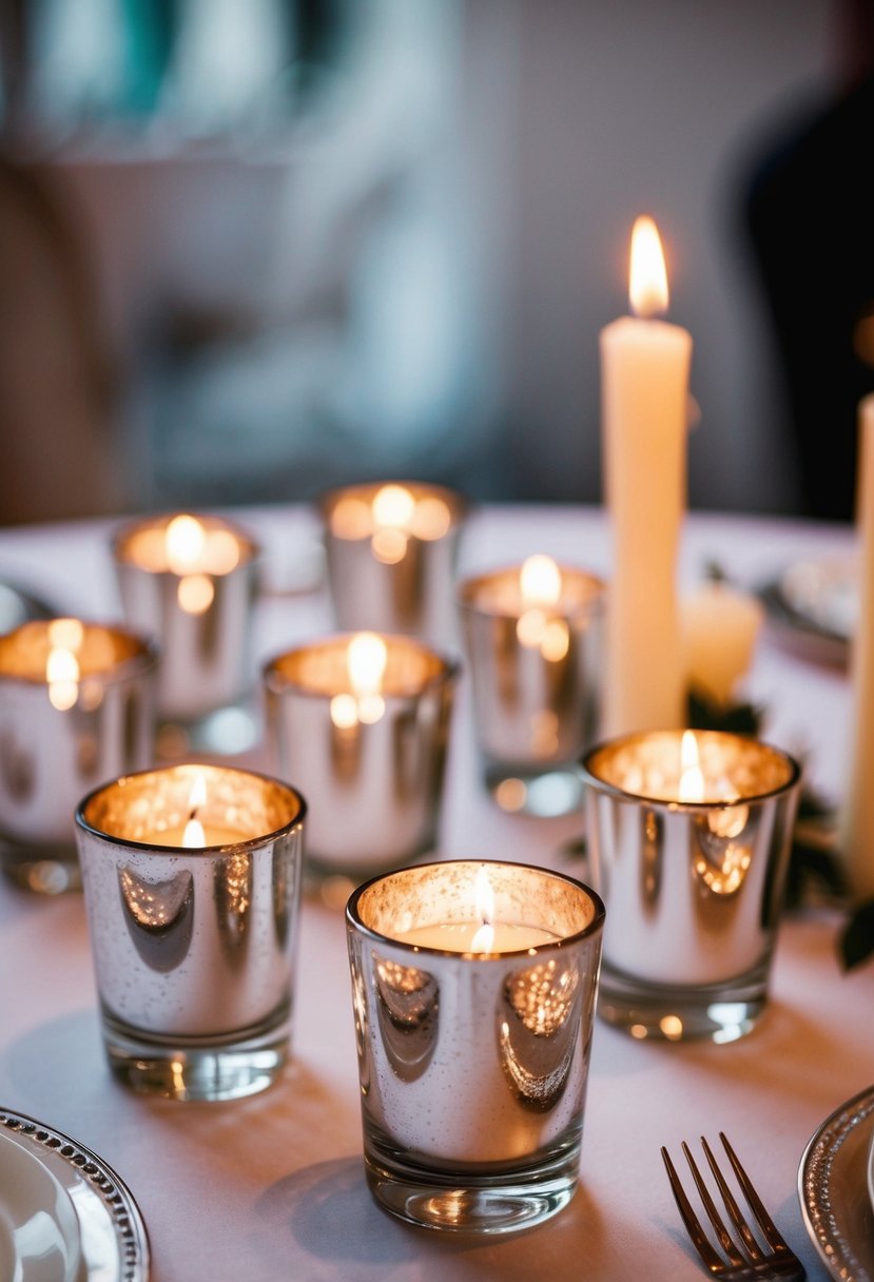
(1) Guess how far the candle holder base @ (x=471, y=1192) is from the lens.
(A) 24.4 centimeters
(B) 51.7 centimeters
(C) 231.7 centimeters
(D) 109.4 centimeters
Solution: B
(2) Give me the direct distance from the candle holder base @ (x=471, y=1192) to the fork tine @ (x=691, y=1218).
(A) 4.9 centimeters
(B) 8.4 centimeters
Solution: A
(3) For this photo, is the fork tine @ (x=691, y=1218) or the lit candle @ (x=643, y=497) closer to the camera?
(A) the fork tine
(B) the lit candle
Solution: A
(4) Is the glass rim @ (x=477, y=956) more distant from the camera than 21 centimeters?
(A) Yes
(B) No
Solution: A
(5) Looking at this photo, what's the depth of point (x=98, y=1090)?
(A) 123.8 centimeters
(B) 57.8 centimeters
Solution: B
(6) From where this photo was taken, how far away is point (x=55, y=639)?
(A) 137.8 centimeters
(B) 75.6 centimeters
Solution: B
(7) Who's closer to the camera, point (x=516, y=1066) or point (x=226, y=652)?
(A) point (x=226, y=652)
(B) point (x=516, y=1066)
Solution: B
